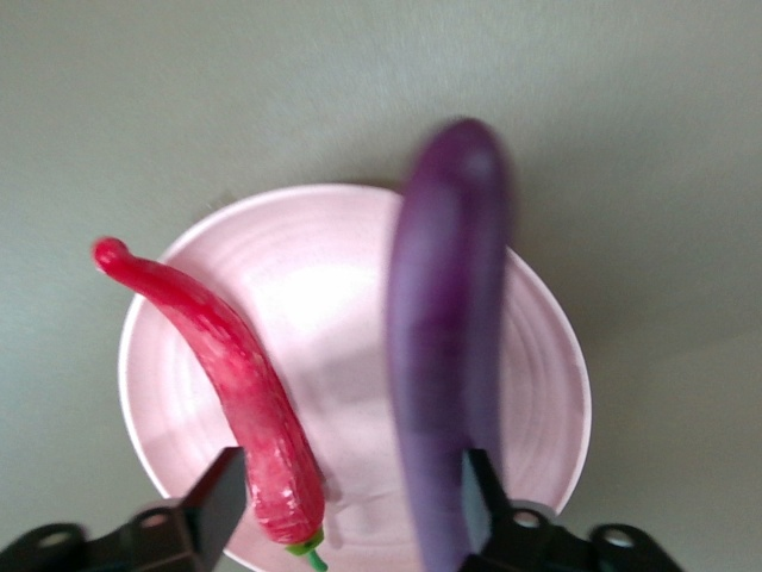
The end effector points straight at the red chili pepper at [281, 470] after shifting 3 cm to the left and 2 cm down.
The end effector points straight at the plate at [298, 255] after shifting 2 cm to the left and 7 cm up.
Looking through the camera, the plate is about 19 cm away.
